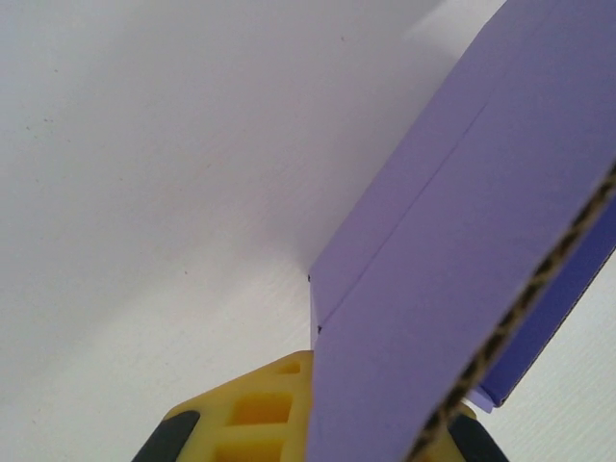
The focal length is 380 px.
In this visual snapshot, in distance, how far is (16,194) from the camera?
19.8cm

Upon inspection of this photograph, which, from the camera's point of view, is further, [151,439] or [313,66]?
[313,66]

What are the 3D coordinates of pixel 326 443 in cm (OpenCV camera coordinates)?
(0.3, 3.1, 5.5)

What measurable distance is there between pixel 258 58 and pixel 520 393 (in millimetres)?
233

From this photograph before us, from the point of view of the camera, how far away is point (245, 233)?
205 millimetres

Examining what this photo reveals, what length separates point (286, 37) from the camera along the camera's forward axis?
0.680 ft

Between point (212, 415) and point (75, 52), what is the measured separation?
0.706 feet

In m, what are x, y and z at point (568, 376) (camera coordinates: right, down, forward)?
(0.146, 0.081, 0.207)

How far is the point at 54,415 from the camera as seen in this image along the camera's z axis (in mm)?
198

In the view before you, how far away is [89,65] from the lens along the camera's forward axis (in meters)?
0.200

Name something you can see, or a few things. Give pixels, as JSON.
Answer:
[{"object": "paper box", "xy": [433, 289]}]

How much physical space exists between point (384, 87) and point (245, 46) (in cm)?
8.0

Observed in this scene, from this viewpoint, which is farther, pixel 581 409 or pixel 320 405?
pixel 581 409

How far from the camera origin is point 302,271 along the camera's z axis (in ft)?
0.675

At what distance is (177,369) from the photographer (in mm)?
202

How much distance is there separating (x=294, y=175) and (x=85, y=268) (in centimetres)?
12.2

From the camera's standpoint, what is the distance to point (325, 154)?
0.208 m
